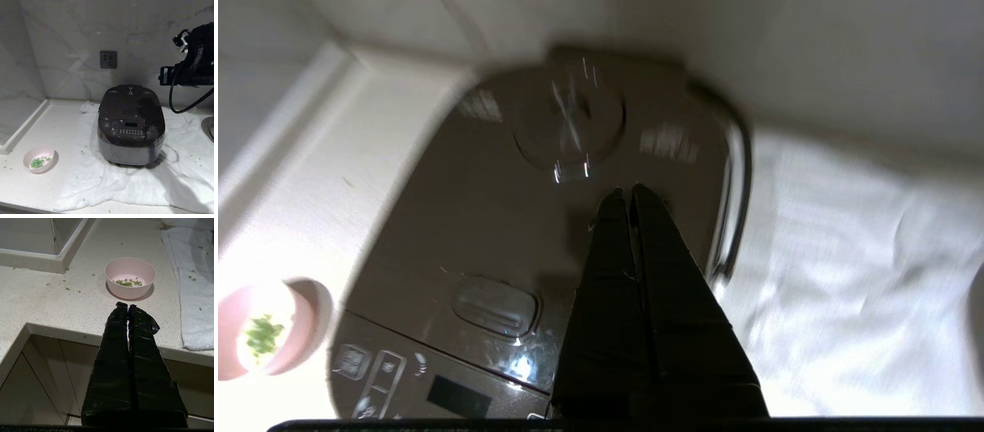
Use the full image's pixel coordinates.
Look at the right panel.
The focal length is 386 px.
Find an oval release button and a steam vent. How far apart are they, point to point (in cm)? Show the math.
Oval release button: at (497, 307), depth ≈ 24.6 cm
Steam vent: at (571, 120), depth ≈ 28.7 cm
Offset in the image plane ≈ 13.7 cm
Depth offset = 28.7 - 24.6 = 4.1 cm
Total distance = √(offset in the image plane² + depth offset²) = √(13.7² + 4.1²) = 14.3 cm
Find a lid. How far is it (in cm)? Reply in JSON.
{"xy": [488, 209], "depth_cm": 27.3}
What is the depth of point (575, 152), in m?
0.278
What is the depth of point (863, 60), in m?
0.362
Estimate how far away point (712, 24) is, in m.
0.386
